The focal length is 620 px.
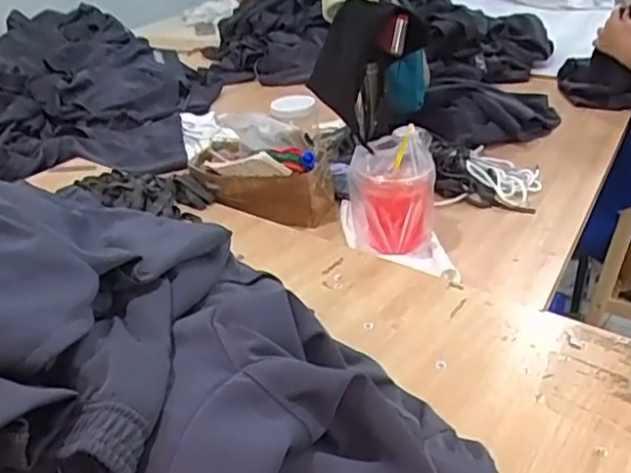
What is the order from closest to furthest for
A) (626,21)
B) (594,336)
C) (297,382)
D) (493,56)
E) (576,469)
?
(297,382), (576,469), (594,336), (626,21), (493,56)

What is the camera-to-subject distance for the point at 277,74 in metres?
1.830

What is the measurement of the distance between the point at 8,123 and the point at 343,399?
48.55 inches

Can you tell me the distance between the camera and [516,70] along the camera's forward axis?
4.998ft

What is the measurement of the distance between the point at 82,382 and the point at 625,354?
552 millimetres

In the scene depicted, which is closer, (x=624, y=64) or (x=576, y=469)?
(x=576, y=469)

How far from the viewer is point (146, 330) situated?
0.415 metres

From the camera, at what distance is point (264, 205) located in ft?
3.388

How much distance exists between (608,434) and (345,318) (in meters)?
0.308

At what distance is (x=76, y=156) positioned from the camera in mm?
1249

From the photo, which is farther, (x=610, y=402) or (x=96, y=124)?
(x=96, y=124)

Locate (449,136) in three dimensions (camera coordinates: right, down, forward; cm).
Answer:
(26.8, -20.0, 123.5)

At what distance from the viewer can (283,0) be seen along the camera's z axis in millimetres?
1800

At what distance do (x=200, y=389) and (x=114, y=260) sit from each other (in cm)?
12.7

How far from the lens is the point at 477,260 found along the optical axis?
90.7 cm

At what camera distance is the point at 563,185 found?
1.094 metres

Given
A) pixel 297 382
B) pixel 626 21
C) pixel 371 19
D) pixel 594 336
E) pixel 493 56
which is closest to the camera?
pixel 297 382

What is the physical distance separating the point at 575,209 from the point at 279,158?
50.2cm

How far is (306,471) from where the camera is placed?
35.7cm

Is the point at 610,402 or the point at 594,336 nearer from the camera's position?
the point at 610,402

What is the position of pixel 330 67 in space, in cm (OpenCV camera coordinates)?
(2.4, -27.0, 99.4)

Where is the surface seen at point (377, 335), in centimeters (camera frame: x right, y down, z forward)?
(7.2, 11.6, 72.7)

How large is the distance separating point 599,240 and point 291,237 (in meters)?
0.865
